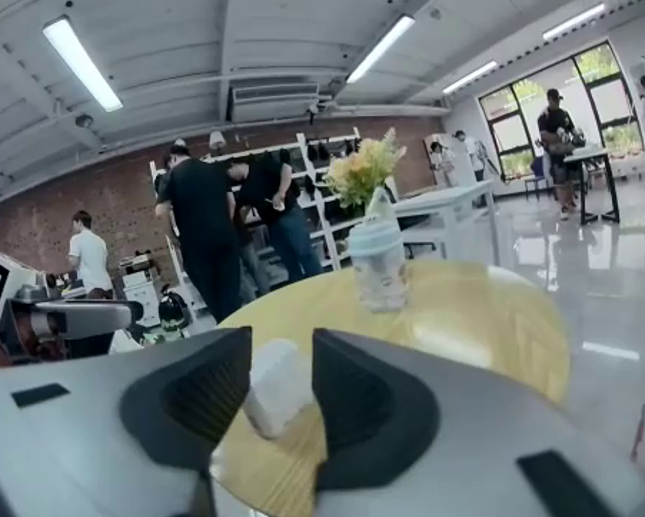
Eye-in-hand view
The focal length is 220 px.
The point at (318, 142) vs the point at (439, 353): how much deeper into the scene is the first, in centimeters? Around 248 cm, I think.
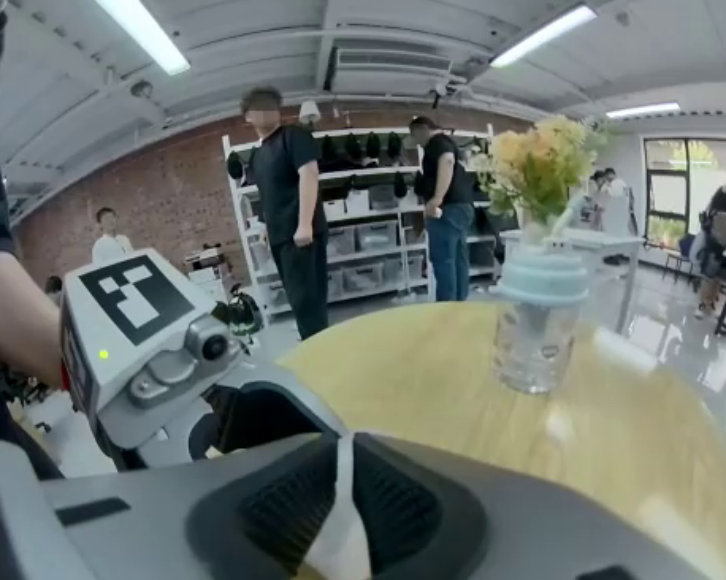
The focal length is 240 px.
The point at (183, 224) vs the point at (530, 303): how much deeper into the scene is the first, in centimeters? Around 234 cm, I think.
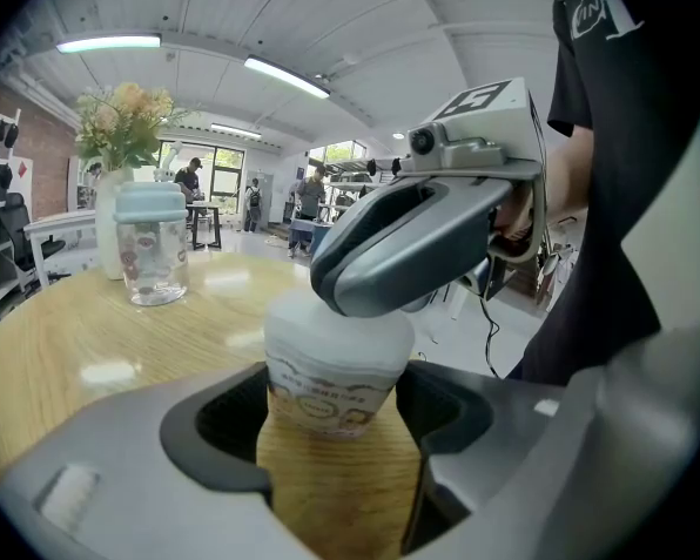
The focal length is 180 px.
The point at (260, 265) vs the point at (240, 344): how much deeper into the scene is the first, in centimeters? Around 21 cm, I think.
